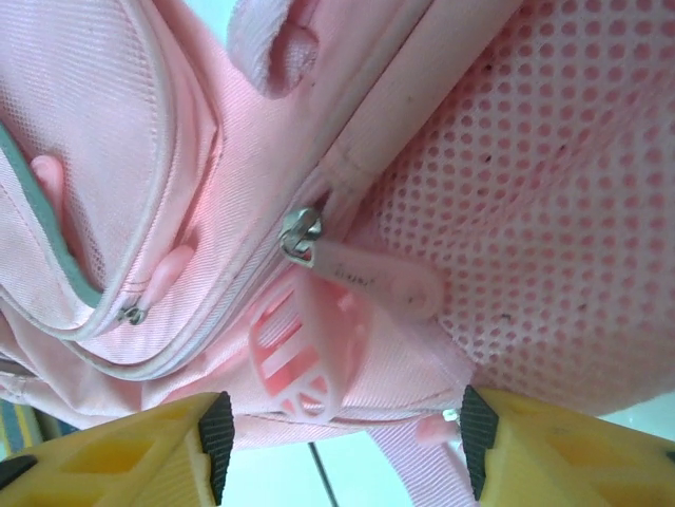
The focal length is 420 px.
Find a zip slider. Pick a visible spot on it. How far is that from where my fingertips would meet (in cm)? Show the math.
Where the fingertips would meet: pixel (346, 411), depth ≈ 9.3 cm
Zip slider: pixel (406, 287), depth ≈ 8.7 cm
Forward = object depth - fingertip depth = 8.7 - 9.3 = -0.6 cm
Right of the fingertips ≈ 1.2 cm
Down from the fingertips ≈ -2.8 cm
Total distance = sqrt(forward^2 + right^2 + down^2) = sqrt((-0.6)^2 + 1.2^2 + (-2.8)^2) = 3.1 cm
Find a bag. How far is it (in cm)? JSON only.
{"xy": [261, 222], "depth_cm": 10.8}
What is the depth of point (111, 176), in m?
0.138
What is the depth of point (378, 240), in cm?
9.5
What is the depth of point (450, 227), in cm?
8.6
